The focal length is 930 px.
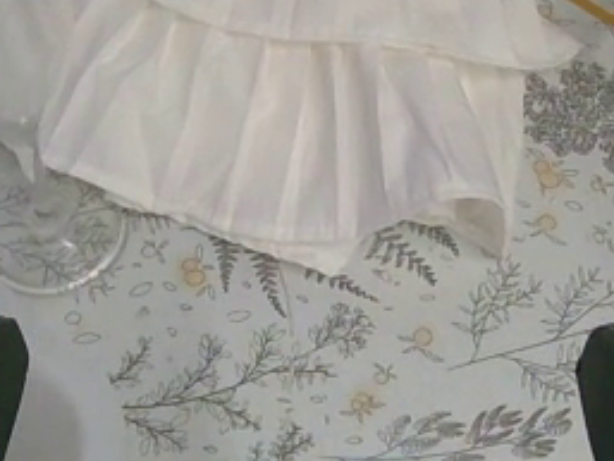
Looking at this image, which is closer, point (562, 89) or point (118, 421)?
point (118, 421)

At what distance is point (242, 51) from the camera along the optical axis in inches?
16.94

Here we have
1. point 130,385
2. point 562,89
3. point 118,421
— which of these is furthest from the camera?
point 562,89

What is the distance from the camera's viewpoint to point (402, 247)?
1.433 feet

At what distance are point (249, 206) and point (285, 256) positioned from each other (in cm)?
2.8

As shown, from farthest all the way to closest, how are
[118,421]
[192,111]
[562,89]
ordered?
[562,89]
[192,111]
[118,421]

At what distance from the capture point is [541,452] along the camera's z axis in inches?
15.84

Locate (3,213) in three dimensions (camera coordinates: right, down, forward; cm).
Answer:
(-13.8, -0.8, 42.2)

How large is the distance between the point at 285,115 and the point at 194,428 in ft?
0.473

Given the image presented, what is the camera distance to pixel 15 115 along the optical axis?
308mm

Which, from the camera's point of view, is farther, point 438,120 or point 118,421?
point 438,120

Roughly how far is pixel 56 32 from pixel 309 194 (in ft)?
0.524

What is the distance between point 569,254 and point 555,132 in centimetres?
6.8

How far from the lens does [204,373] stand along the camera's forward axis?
15.79 inches

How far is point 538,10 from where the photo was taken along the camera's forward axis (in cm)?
50.3

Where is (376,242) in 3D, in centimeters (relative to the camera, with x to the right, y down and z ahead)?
(3.3, 0.6, 43.6)

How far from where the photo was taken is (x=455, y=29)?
1.443 ft

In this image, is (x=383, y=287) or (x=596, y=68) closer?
(x=383, y=287)

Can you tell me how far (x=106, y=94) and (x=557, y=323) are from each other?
232 millimetres

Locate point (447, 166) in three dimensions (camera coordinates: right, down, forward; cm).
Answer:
(5.9, -2.7, 38.7)

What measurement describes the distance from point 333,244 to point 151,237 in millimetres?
83

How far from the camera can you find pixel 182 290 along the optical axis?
1.366 feet

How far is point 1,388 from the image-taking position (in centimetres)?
14.2
